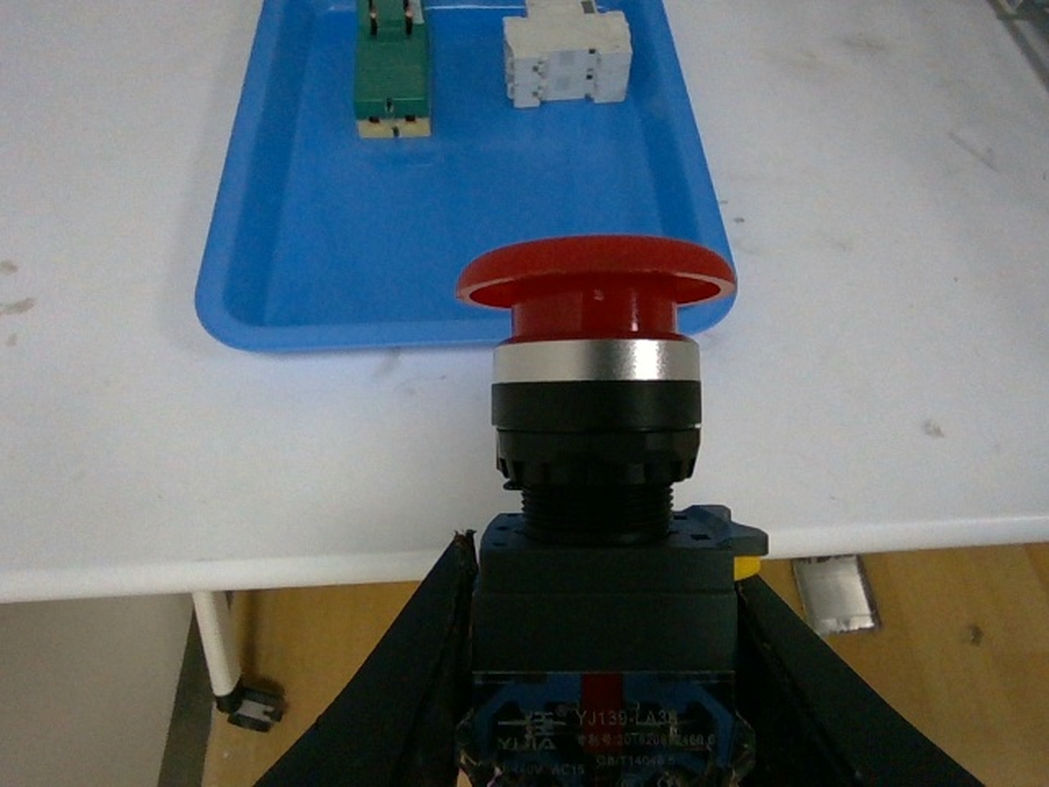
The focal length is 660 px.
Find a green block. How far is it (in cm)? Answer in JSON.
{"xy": [394, 68], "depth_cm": 39.9}
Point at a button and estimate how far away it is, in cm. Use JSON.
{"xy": [597, 412], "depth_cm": 7.8}
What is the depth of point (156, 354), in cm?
33.7
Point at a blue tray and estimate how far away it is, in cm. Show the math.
Position in the image: (295, 215)
Edges: (223, 175), (707, 175)
Apparent size = 707 − 223 = 484 px
Physical size ≈ 26.3 cm
Distance = focal length × physical size / apparent size = 660 × 26.3 / 484 = 35.9 cm
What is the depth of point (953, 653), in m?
0.925
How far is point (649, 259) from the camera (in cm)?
7.7
